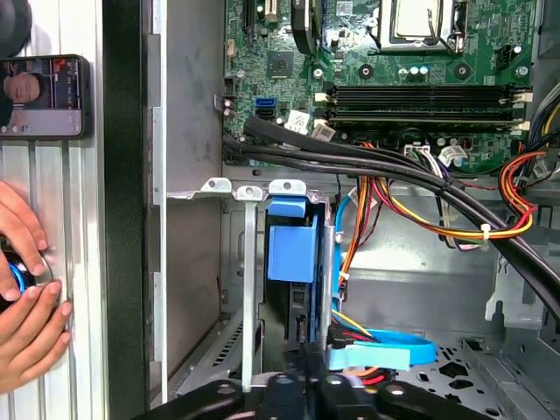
* **point 431,388 observed depth (m):** 0.238
* **range to point 51,63 (m):** 0.329
* **range to point 477,323 (m):** 0.302
* **distance from point 377,151 to point 51,63 (m):** 0.318
* **point 252,59 depth (m):** 0.295
* **point 134,23 or point 377,151 nearer camera:** point 134,23
* **camera depth of point 49,134 (m):** 0.337
